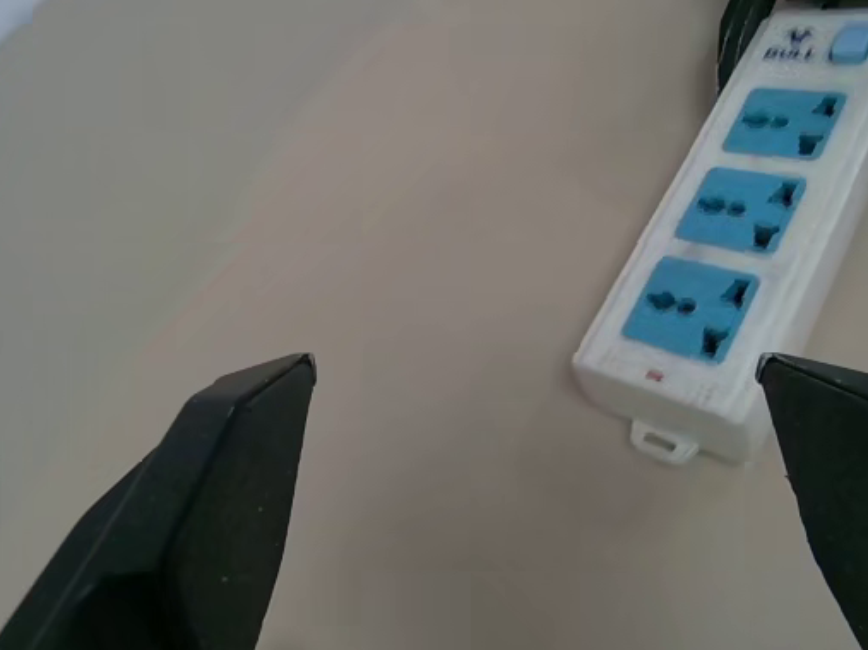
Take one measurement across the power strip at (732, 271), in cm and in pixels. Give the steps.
Actual size ≈ 17.7 cm
Opposite edges: (643, 451), (864, 10)
Size in the image = √((864 - 643)² + (451 - 10)²) = 493 px
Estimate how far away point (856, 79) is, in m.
0.227
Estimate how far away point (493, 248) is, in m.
0.284
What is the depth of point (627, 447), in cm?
22.4
